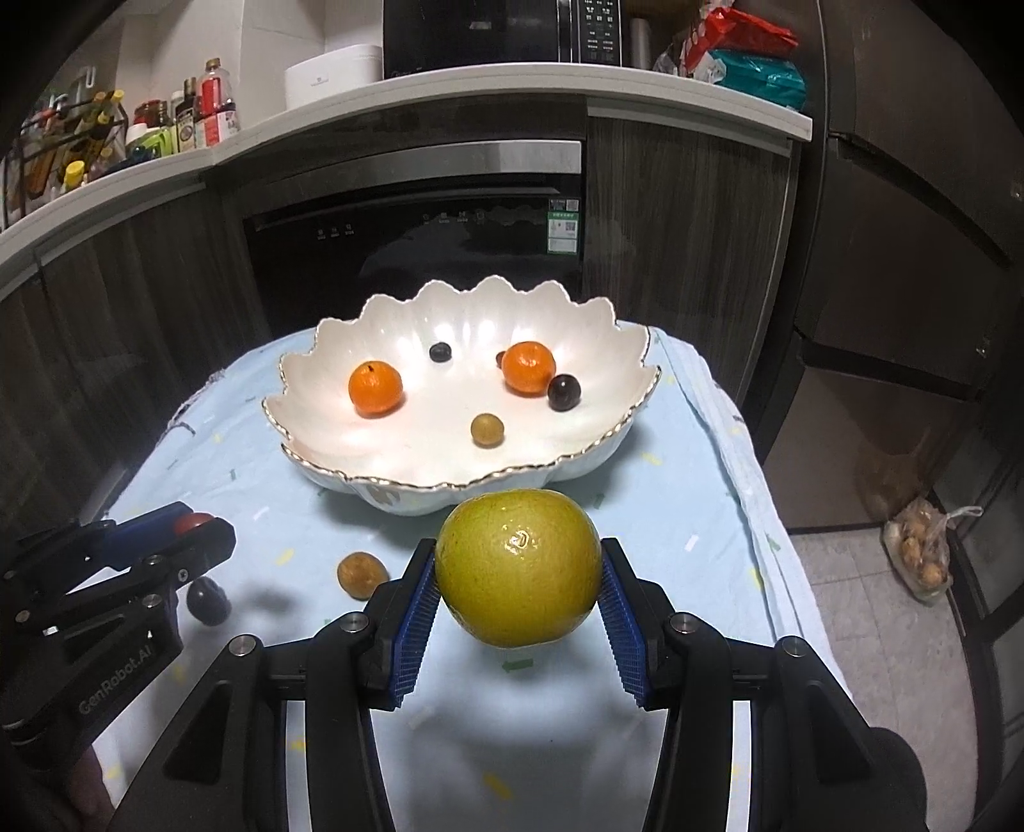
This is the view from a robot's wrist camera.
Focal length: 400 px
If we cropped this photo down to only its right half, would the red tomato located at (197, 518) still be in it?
No
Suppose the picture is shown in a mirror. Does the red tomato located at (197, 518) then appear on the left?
No
